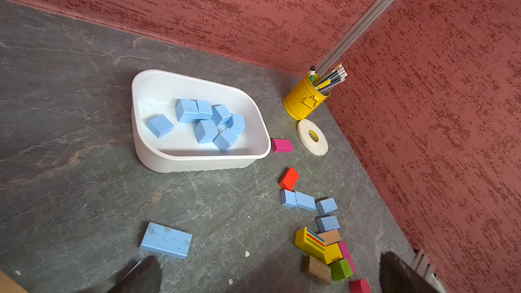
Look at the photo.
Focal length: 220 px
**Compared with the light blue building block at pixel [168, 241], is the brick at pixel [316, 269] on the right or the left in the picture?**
right

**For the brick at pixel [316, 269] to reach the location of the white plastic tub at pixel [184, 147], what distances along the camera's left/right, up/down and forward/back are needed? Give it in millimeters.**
left 242, up 217 and back 25

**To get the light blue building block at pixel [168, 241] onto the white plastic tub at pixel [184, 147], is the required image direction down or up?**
up

